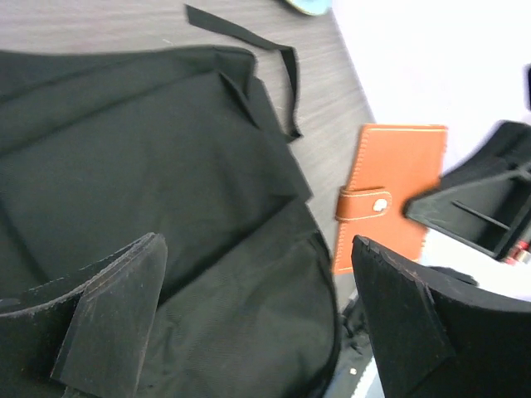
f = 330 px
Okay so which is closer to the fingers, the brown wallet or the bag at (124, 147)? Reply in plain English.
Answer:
Go with the brown wallet.
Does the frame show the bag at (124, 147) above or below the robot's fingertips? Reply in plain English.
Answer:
In the frame, the bag at (124, 147) is above the robot's fingertips.
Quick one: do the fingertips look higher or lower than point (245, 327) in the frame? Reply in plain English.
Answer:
In the frame, the fingertips appear higher than point (245, 327).
